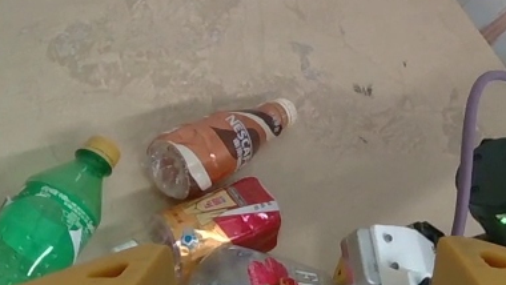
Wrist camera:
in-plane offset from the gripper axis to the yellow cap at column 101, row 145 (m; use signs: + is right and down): (-0.156, 0.160)
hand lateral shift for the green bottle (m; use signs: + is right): -0.173
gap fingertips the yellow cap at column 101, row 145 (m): 0.353
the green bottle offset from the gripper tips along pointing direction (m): 0.192
